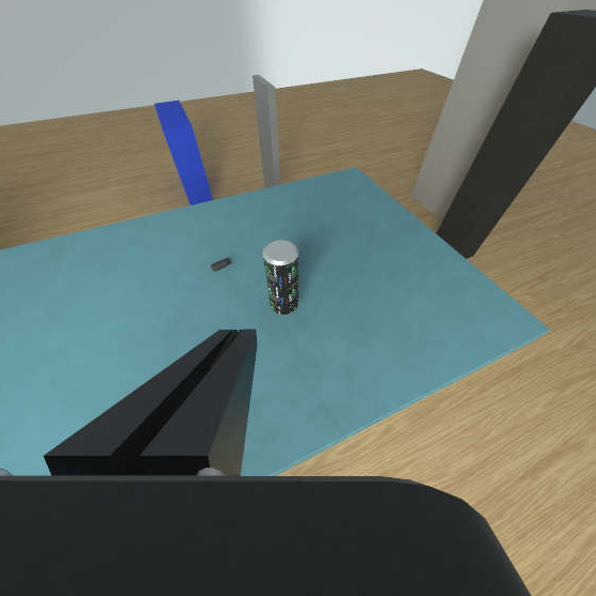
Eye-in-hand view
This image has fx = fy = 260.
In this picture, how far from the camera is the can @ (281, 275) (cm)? Looks like 38.5 centimeters.
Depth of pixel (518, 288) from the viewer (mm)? About 1602 millimeters.
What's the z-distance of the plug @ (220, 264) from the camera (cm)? The camera is 53.3 centimeters from the plug @ (220, 264).
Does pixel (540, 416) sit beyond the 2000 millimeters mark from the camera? No
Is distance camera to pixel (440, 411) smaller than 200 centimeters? Yes
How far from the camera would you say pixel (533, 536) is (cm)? Close to 91.8 centimeters.
